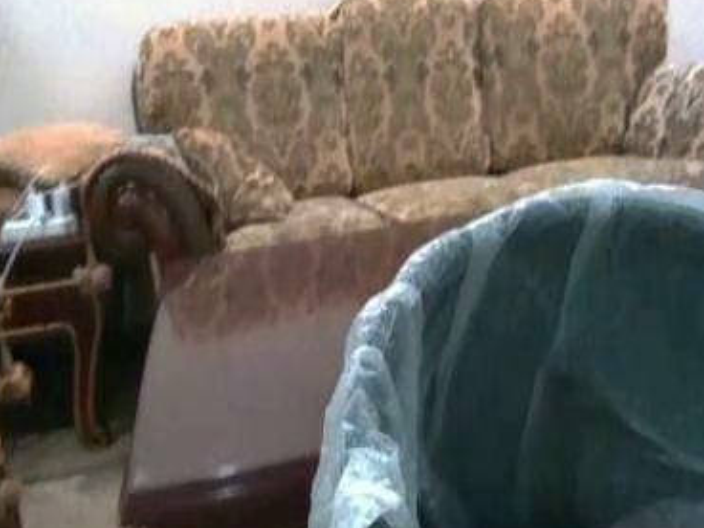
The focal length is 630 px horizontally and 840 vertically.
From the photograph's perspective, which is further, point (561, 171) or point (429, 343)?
point (561, 171)

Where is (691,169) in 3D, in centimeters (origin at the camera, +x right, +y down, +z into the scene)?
(104.4, -21.4, 206.0)

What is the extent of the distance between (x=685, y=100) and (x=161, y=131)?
1870mm

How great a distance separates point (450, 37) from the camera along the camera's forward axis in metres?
2.49

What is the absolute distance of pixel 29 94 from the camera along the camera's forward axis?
243.8cm

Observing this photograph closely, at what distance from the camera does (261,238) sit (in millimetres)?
1801

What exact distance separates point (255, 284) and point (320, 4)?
5.663 ft

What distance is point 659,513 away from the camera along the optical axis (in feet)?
0.91

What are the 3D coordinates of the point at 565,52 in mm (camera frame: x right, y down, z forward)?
(806, -602, 2543)

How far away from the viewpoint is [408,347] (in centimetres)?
24.5

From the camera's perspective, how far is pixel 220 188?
6.246 ft

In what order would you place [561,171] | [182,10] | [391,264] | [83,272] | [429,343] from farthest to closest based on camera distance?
1. [182,10]
2. [561,171]
3. [83,272]
4. [391,264]
5. [429,343]

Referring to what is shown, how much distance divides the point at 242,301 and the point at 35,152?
4.410 feet

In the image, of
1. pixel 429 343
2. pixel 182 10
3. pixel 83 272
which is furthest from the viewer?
pixel 182 10

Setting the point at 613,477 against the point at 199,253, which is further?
the point at 199,253

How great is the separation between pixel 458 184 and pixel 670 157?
77.3cm

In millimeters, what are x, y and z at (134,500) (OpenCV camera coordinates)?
(-194, 157, 526)

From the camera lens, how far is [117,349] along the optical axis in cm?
180.0

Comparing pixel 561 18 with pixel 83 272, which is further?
pixel 561 18

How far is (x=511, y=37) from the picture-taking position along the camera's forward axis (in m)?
2.52

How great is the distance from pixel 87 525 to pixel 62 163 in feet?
3.09

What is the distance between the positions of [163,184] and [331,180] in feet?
2.62

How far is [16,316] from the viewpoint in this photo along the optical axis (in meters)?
1.77
